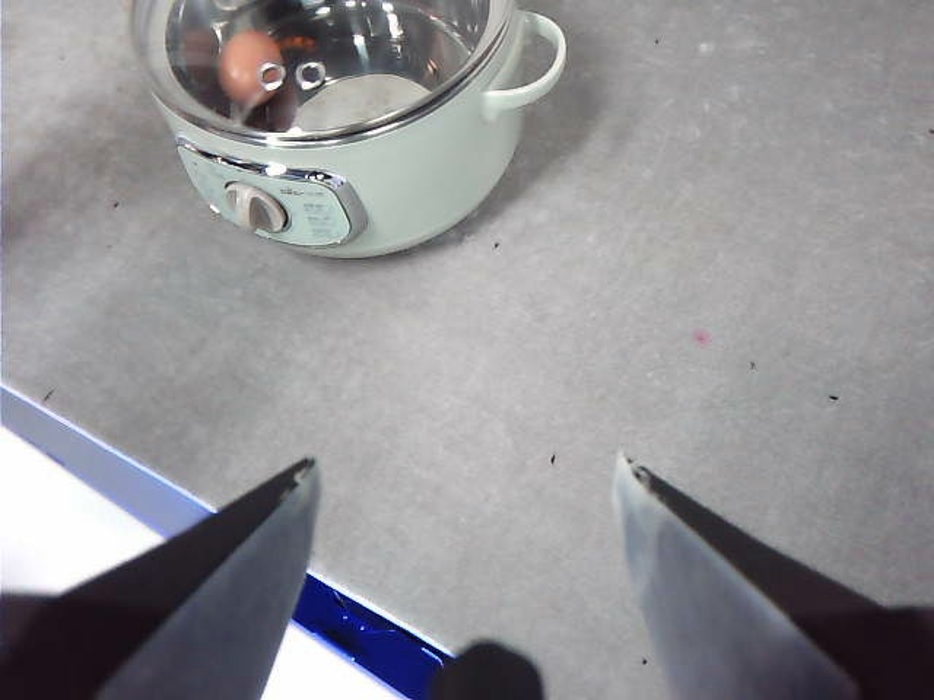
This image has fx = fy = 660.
The alignment correction needed for the egg at (248, 60) in the gripper frame is 155 millimeters to the left and 92 millimeters up.
The gripper's remaining advance to be level with the egg at (248, 60) is 375 millimeters.
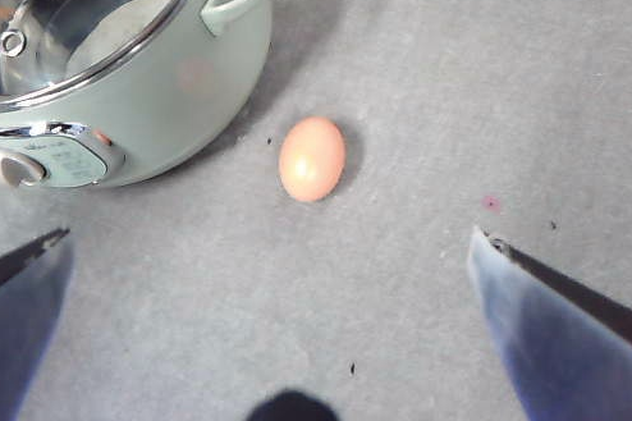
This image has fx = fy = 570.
The gripper's remaining advance to be level with the pot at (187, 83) is 227 millimeters.
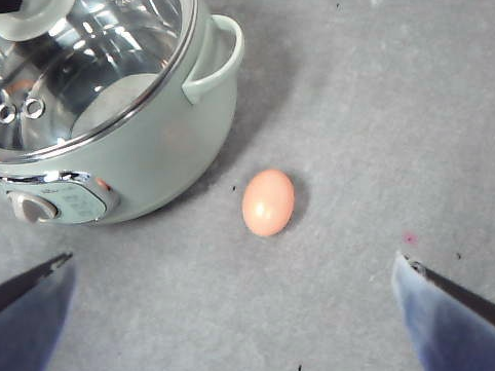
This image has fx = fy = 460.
The gripper's remaining advance to be level with the pot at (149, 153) is 221 millimeters.
